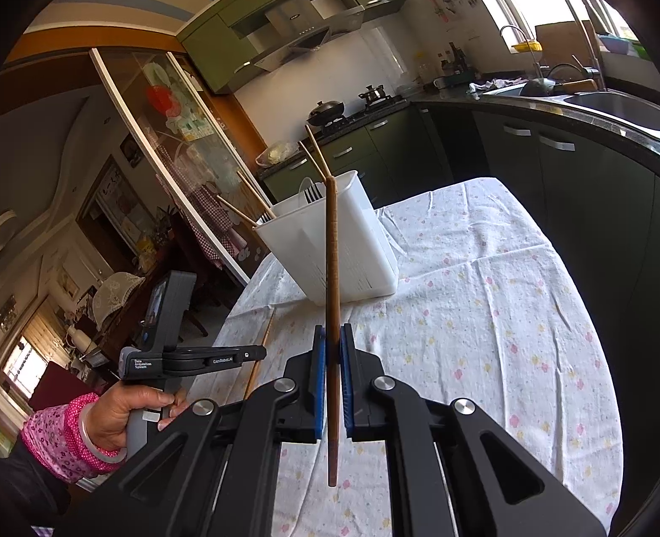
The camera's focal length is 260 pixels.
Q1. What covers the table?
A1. The table is covered with a white cloth that has a small, colourful floral pattern.

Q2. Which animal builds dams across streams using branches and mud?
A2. Beavers build dams out of branches and mud.

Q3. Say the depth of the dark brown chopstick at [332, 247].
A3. Roughly 13.1 centimetres from the viewpoint.

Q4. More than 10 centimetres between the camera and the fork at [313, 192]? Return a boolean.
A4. True

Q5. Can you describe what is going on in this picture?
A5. A black gripper is holding a brown wooden chopstick upright over a table in a home kitchen. Behind it is a white container with more chopsticks and a fork in it, and on the left a person's hand holds a dark handheld device. Green cabinets, a stove and a sink are in the background.

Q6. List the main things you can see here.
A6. Gripper, chopsticks, fork, white container, tablecloth, hand, handheld device, cabinets, stove, pots, sink

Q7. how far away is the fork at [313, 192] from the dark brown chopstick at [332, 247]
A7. About 20.0 centimetres.

